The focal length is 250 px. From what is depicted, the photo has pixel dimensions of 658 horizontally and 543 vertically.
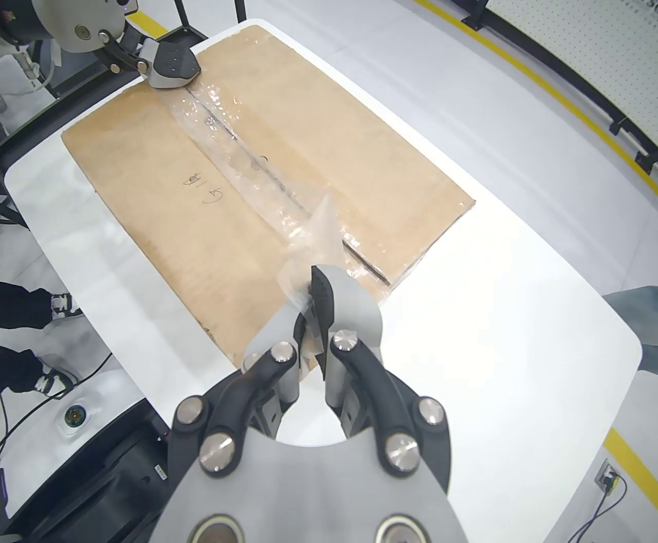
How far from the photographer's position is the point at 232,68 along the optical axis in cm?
24.3

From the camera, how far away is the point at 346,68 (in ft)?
4.171

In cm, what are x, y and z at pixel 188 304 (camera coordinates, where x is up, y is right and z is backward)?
(-2.4, -10.0, -17.8)

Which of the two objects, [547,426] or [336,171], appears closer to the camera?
[336,171]

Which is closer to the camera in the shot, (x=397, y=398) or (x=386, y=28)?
(x=397, y=398)

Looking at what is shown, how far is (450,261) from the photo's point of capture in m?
0.384

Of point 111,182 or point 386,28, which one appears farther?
point 386,28

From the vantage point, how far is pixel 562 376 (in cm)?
35.4

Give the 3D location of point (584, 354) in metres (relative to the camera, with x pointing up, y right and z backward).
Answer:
(-0.127, 0.399, -0.364)

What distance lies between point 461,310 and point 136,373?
17.59 inches

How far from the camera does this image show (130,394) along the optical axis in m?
0.555

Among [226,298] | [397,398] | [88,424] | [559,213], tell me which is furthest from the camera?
[559,213]

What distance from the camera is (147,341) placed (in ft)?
1.036

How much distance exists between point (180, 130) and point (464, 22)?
7.854ft

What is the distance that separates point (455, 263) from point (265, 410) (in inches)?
14.93

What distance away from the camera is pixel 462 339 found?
35.6cm

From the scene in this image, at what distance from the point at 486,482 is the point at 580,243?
1.406 metres

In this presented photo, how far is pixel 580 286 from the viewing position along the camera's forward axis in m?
0.393

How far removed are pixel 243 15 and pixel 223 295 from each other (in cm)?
84.7

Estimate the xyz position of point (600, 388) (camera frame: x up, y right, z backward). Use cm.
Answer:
(-17.9, 41.9, -35.3)

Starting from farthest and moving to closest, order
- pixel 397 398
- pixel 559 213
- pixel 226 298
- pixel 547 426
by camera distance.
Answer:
pixel 559 213
pixel 547 426
pixel 226 298
pixel 397 398

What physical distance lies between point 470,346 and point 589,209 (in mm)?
1534

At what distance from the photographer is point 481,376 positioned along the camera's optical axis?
1.132ft
